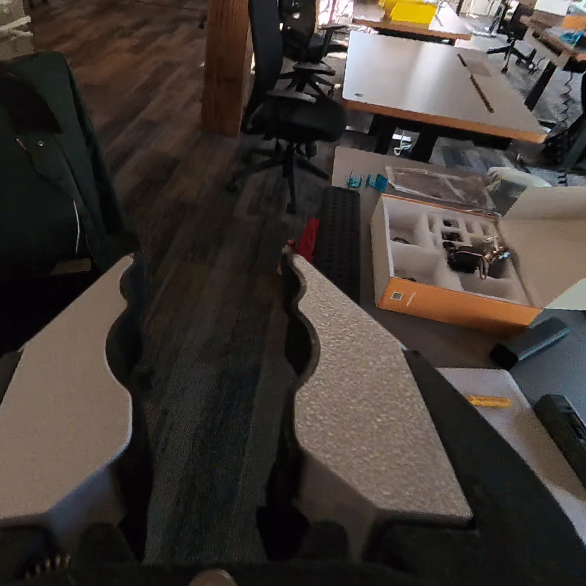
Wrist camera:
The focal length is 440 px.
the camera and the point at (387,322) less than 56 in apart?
yes
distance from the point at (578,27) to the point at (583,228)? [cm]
Roughly 348.4 cm in a straight line.
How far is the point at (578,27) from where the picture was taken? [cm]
It's 371.7 cm away.
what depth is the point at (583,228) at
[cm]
Roughly 113.2 cm from the viewpoint.
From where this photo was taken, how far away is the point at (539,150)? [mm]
It's roughly 3862 mm from the lens.
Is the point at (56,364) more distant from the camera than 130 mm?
no
